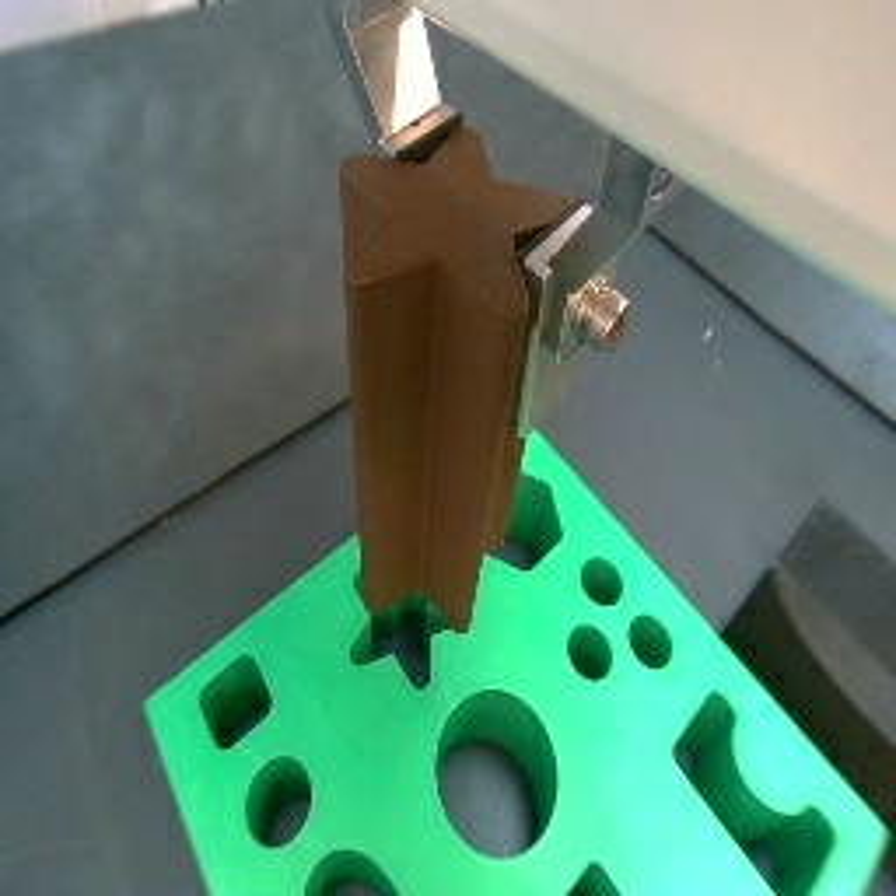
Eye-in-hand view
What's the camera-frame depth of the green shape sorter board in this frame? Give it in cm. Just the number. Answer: 23.3
